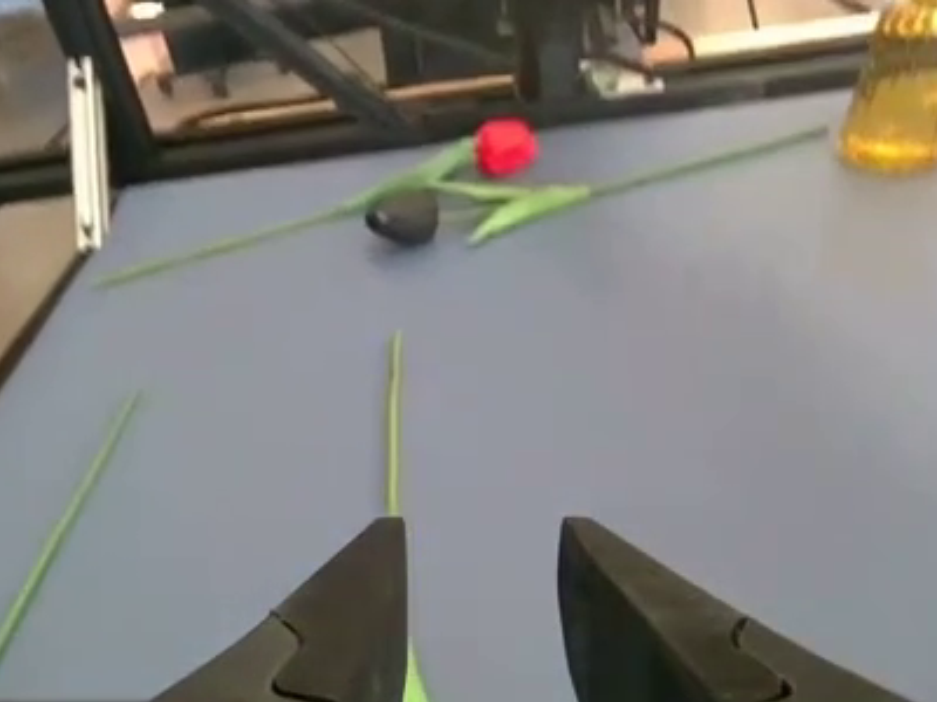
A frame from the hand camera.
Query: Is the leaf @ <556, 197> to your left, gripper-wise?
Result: no
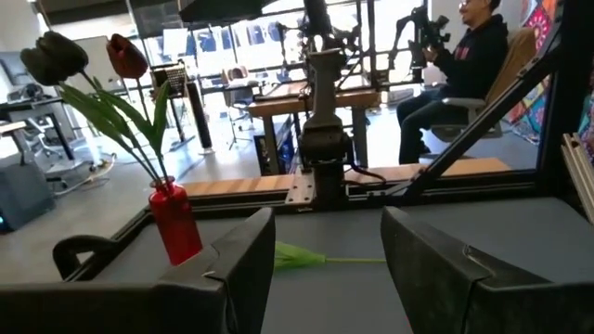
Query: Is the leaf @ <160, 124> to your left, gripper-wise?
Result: yes
